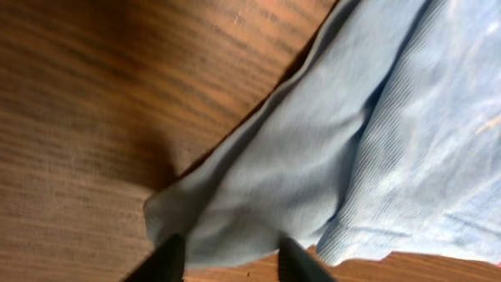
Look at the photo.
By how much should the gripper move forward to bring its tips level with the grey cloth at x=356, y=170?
roughly 0.028 meters
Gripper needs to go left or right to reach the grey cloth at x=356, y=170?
right
